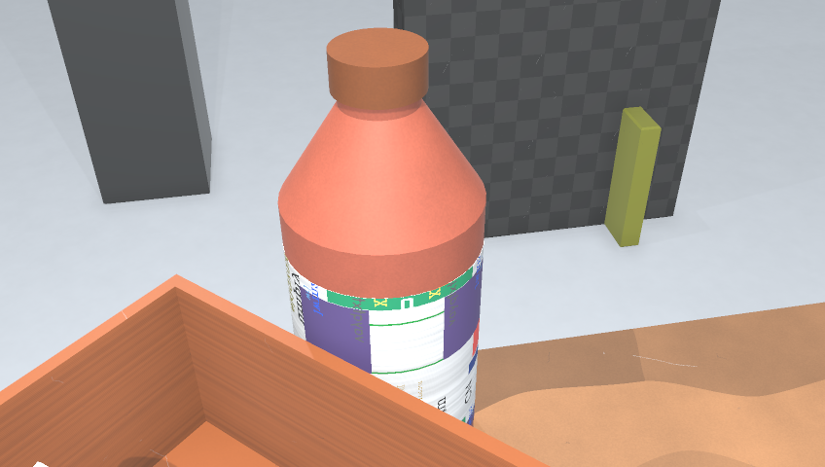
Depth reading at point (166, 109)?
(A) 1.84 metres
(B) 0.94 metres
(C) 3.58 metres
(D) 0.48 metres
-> A
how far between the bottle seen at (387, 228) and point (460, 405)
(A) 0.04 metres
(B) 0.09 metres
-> B
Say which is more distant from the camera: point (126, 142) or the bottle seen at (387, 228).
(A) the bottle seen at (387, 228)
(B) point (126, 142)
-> B
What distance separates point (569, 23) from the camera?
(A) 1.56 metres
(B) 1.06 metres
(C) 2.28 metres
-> A
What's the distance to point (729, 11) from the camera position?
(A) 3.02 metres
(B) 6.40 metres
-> A
